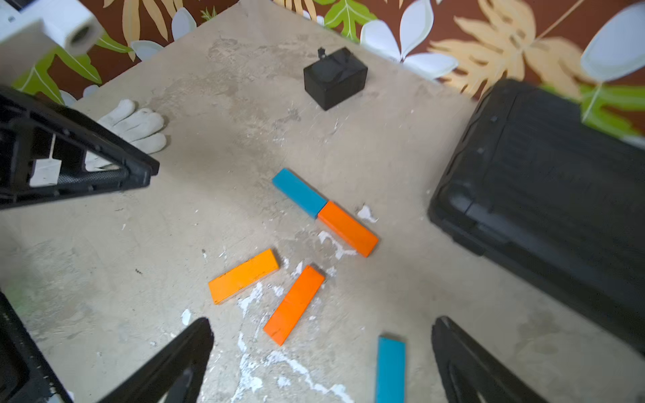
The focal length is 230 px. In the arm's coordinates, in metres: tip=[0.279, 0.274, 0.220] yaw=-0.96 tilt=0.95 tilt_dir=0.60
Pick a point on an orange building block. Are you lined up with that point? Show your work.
Orange building block: at (292, 308)
Where the gripper would land if it went straight down: (319, 328)
Gap right in the image ≈ -0.034 m
Gap up in the image ≈ 0.020 m
Image right, in the arm's axes = (cos(yaw), sin(yaw)) = (cos(-0.96), sin(-0.96)) = (0.574, -0.819)
Image up, in the arm's axes = (-sin(yaw), cos(yaw)) = (0.819, 0.574)
Move = gap right × image right + gap up × image up = -0.034 × (0.574, -0.819) + 0.020 × (0.819, 0.574) = (-0.003, 0.039) m
New position = tip + move = (0.279, 0.274) + (-0.003, 0.039) = (0.276, 0.313) m
Distance to move = √((-0.003)² + 0.039²) = 0.039 m
Lined up (within 0.02 m)? 0.039 ≥ 0.02, so no
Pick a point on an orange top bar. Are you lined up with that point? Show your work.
Orange top bar: at (357, 235)
Where the gripper would land if it went straight down: (319, 328)
Gap right in the image ≈ 0.051 m
Gap up in the image ≈ 0.108 m
Image right, in the arm's axes = (cos(yaw), sin(yaw)) = (cos(-0.96), sin(-0.96)) = (0.574, -0.819)
Image up, in the arm's axes = (-sin(yaw), cos(yaw)) = (0.819, 0.574)
Move = gap right × image right + gap up × image up = 0.051 × (0.574, -0.819) + 0.108 × (0.819, 0.574) = (0.118, 0.020) m
New position = tip + move = (0.279, 0.274) + (0.118, 0.020) = (0.397, 0.294) m
Distance to move = √(0.118² + 0.020²) = 0.120 m
Lined up (within 0.02 m)? 0.120 ≥ 0.02, so no
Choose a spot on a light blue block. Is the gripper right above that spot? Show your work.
Light blue block: at (287, 182)
Where the gripper would land if it went straight down: (319, 328)
Gap right in the image ≈ -0.052 m
Gap up in the image ≈ 0.187 m
Image right, in the arm's axes = (cos(yaw), sin(yaw)) = (cos(-0.96), sin(-0.96)) = (0.574, -0.819)
Image up, in the arm's axes = (-sin(yaw), cos(yaw)) = (0.819, 0.574)
Move = gap right × image right + gap up × image up = -0.052 × (0.574, -0.819) + 0.187 × (0.819, 0.574) = (0.123, 0.150) m
New position = tip + move = (0.279, 0.274) + (0.123, 0.150) = (0.402, 0.424) m
Distance to move = √(0.123² + 0.150²) = 0.194 m
Lined up (within 0.02 m)? 0.194 ≥ 0.02, so no
